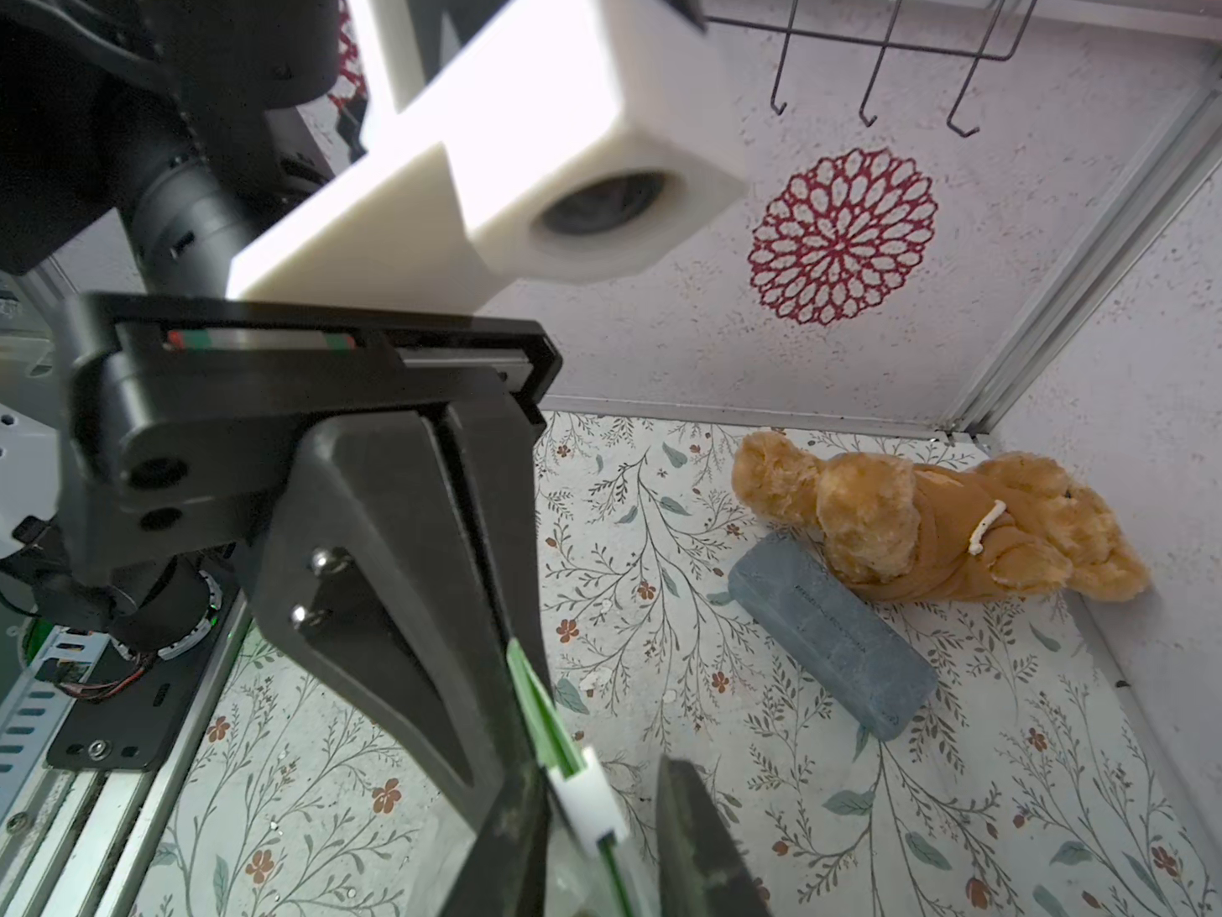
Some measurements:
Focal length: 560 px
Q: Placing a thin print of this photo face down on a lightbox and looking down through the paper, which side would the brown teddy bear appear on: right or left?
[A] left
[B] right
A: [A]
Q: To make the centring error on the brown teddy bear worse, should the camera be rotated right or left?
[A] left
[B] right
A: [A]
